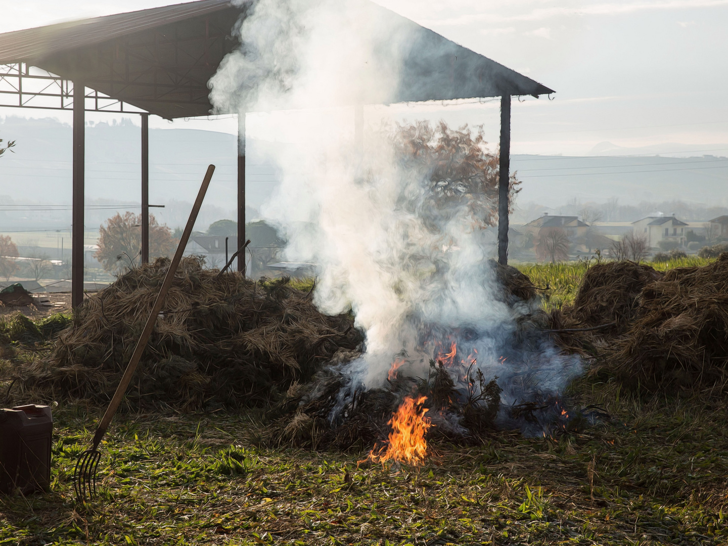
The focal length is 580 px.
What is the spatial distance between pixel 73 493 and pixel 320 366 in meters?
3.34

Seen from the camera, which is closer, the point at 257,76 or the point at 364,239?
the point at 364,239

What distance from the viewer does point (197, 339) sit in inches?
285

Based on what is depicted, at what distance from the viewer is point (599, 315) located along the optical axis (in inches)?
374

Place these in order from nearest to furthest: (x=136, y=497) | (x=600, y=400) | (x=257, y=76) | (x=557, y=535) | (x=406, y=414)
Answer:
(x=557, y=535) → (x=136, y=497) → (x=406, y=414) → (x=600, y=400) → (x=257, y=76)

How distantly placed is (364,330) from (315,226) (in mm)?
1641

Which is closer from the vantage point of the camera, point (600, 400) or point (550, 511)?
point (550, 511)

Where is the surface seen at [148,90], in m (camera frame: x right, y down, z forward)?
(-5.80, -4.91, 15.71)

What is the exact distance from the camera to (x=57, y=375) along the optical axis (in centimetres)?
682

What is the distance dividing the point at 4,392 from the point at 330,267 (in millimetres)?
4096

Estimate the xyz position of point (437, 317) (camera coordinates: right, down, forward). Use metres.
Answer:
(0.86, 0.52, 6.82)

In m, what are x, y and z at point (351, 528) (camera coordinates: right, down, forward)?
(-0.08, 1.59, 3.62)

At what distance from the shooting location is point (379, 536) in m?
3.53

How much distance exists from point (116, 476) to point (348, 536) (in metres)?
2.08

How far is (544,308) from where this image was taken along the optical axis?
907 cm

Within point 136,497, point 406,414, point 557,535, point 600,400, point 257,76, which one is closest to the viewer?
point 557,535

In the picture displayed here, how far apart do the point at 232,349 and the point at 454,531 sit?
427 cm

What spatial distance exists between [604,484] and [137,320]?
5468mm

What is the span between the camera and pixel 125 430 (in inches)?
224

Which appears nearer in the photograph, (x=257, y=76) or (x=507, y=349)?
(x=507, y=349)

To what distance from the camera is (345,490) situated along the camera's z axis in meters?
4.16

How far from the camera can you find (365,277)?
22.3 ft

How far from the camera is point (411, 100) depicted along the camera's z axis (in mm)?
13183
